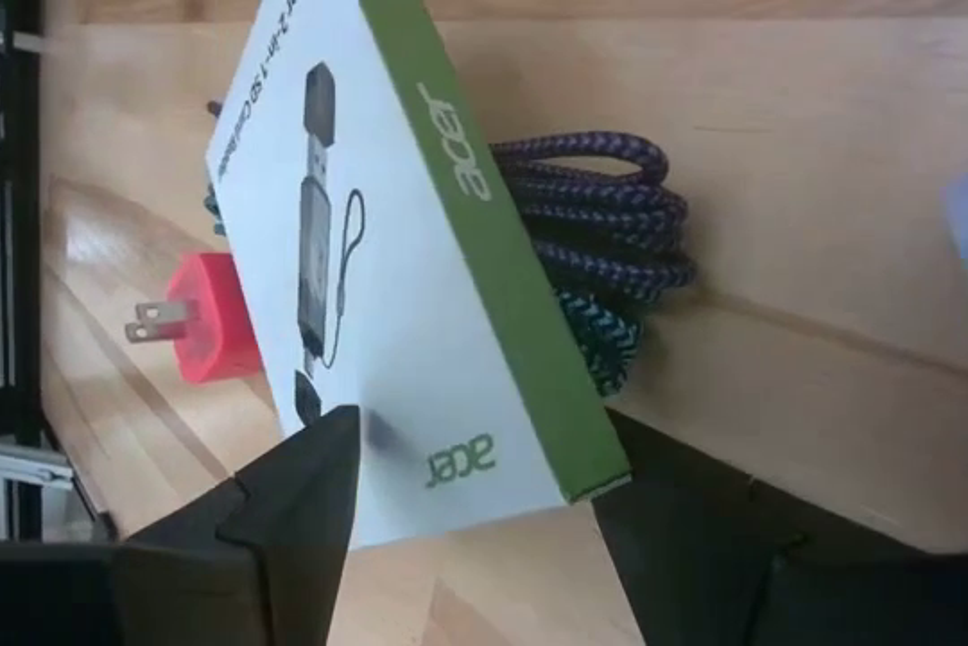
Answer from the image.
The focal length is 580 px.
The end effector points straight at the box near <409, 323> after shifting 1.2 centimetres to the left and 2.4 centimetres up.
